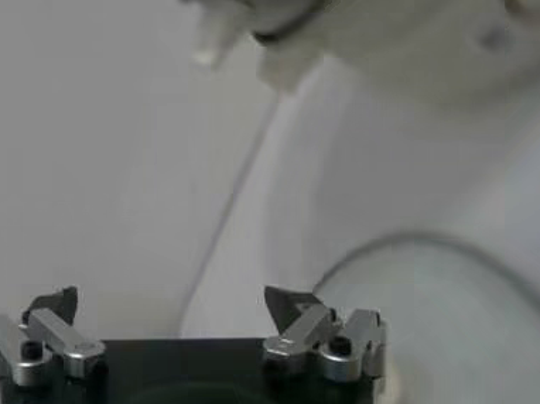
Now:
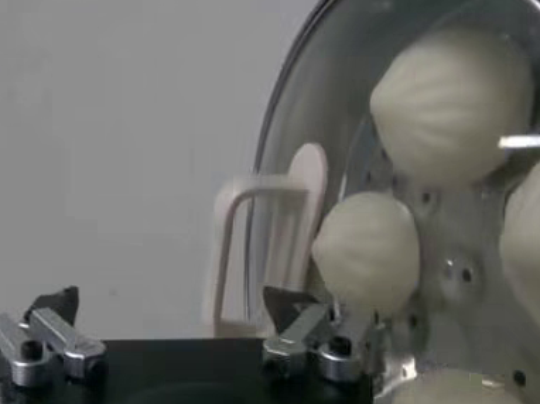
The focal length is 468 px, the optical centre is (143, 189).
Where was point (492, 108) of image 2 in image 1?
out of view
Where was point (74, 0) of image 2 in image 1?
out of view
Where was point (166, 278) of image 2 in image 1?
out of view
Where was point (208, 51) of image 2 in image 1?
out of view
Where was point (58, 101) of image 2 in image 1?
out of view
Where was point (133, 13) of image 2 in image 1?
out of view
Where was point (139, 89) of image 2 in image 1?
out of view
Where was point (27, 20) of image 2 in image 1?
out of view
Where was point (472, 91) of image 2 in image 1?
out of view
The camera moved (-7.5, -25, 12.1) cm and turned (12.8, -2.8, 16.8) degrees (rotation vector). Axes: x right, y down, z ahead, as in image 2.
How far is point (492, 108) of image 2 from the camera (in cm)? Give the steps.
In image 1: out of view, so can't triangulate
Estimated depth: about 21.1 cm
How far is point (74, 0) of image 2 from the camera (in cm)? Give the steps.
In image 1: out of view, so can't triangulate
Estimated depth: about 54.7 cm
